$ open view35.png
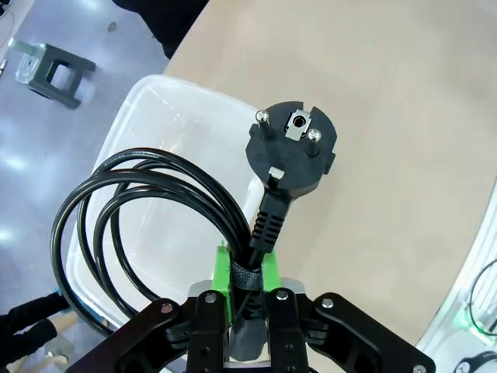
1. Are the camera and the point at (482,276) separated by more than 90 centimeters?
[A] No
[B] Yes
A
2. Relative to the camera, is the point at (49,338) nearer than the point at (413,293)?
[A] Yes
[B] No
B
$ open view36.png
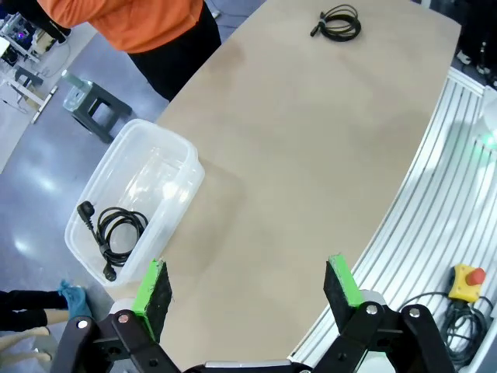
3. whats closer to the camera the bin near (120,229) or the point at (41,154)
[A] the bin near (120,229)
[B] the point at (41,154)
A
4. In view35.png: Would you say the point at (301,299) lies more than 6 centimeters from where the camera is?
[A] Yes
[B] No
A
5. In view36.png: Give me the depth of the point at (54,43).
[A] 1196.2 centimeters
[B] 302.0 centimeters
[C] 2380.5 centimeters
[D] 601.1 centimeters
B
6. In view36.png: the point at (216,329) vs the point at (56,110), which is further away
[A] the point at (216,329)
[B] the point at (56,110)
B
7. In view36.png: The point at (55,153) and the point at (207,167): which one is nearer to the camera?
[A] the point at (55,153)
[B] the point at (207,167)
B
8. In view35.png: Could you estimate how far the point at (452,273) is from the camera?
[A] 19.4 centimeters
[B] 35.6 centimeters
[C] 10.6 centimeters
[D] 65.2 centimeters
B
